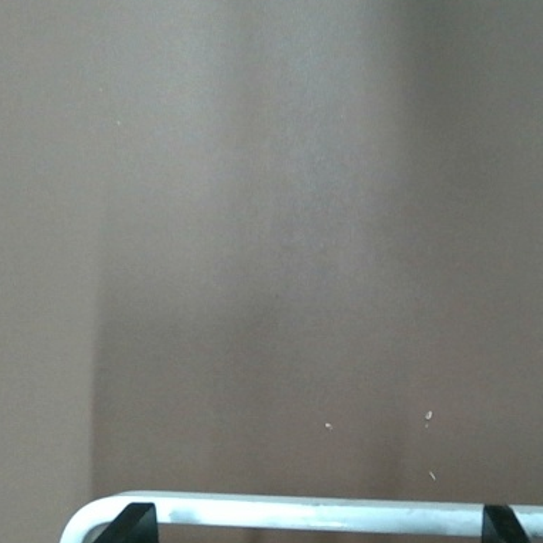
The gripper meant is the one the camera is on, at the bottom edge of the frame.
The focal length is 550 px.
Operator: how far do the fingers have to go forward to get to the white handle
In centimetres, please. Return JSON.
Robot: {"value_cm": 1.1}
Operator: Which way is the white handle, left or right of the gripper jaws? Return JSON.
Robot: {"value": "left"}
